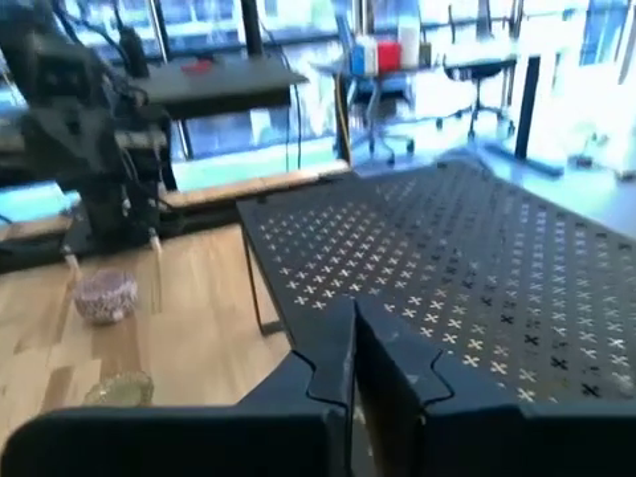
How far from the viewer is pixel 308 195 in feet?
1.184

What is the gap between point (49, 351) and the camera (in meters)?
0.420

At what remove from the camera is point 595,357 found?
0.593 ft

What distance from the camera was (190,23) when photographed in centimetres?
289.3

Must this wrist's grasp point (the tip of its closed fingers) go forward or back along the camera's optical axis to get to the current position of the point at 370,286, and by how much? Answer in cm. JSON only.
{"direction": "forward", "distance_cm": 13.1}

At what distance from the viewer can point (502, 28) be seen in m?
3.210

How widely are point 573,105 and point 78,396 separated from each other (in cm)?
442.6

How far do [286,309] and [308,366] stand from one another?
0.528 ft

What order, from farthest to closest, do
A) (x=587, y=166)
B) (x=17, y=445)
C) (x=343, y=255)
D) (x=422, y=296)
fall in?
(x=587, y=166) → (x=343, y=255) → (x=422, y=296) → (x=17, y=445)

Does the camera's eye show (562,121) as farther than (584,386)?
Yes

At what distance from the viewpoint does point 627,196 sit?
2.414m

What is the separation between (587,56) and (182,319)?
166.06 inches

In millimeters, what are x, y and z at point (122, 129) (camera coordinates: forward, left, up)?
(415, 189, 105)

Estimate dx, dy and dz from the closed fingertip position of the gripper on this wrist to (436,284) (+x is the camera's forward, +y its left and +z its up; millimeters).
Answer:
(127, -54, -6)

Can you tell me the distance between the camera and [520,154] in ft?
10.160

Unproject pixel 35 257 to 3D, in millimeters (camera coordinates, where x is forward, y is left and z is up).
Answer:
(569, 375, -26)

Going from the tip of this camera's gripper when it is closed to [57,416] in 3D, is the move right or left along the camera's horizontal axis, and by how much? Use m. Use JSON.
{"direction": "left", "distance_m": 0.032}

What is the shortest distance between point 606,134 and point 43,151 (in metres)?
3.904

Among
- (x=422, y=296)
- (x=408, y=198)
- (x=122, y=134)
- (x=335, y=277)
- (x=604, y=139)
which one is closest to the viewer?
(x=422, y=296)

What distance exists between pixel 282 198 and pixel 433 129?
3313 mm

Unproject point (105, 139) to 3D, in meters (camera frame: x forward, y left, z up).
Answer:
(0.394, 0.195, 0.090)

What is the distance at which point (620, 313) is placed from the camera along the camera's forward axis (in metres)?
0.203

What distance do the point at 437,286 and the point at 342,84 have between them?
7.766ft

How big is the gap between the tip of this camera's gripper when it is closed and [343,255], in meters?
0.163

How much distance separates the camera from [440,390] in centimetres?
6.1

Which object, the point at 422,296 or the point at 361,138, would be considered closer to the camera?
the point at 422,296
